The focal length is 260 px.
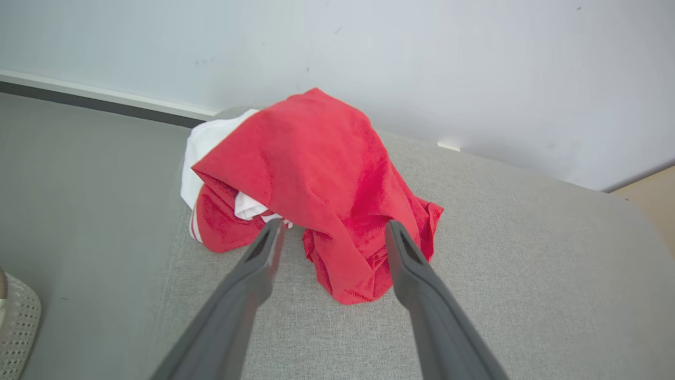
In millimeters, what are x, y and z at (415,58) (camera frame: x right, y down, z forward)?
(141, -270, 456)

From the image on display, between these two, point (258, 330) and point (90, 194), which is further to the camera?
point (90, 194)

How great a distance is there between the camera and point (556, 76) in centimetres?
45.6

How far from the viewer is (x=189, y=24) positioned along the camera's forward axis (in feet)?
1.38

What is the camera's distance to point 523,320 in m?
0.26

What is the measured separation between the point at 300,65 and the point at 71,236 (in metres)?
0.54

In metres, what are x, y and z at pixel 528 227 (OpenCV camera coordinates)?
(0.252, 0.023, 0.332)

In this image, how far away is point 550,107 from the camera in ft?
1.69

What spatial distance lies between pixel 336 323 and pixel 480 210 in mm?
228

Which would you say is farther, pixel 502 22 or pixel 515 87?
pixel 515 87

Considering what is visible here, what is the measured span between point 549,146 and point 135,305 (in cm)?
95.8

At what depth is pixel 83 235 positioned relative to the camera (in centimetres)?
48.1

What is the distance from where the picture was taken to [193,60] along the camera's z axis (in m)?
0.48

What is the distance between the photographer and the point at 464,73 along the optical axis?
1.551 ft

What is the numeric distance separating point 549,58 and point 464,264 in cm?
42.8

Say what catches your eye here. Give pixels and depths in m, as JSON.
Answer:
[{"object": "seat", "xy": [527, 264], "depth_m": 0.298}]

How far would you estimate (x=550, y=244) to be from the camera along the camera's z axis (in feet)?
1.07

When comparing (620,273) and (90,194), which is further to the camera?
(90,194)
